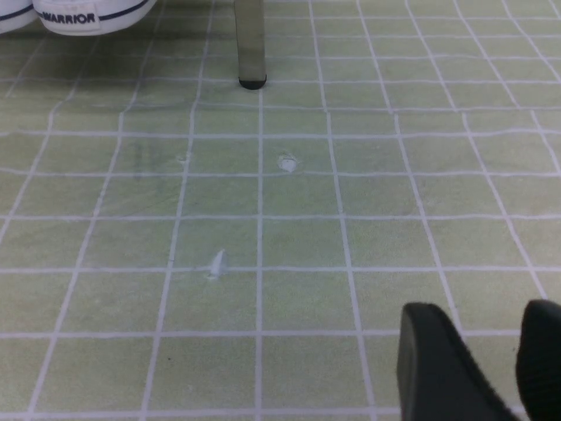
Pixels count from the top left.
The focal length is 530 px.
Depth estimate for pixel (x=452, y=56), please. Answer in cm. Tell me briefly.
The depth of pixel (x=452, y=56) is 46.2 cm.
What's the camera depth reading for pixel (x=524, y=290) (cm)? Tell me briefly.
In camera coordinates, pixel (x=524, y=290) has a depth of 27.8 cm.
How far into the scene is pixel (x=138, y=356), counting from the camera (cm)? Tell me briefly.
Pixel (x=138, y=356) appears at a camera distance of 24.2 cm.
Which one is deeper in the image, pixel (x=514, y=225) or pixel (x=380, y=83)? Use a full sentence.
Out of pixel (x=380, y=83) and pixel (x=514, y=225), the one further from the camera is pixel (x=380, y=83).
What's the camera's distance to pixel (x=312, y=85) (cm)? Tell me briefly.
Judging by eye, pixel (x=312, y=85) is 42.1 cm from the camera.
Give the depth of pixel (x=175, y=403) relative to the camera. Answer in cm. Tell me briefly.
The camera is separated from pixel (x=175, y=403) by 22.6 cm.
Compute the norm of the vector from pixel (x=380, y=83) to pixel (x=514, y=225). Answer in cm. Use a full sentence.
The actual distance between pixel (x=380, y=83) and pixel (x=514, y=225) is close to 16.8 cm.
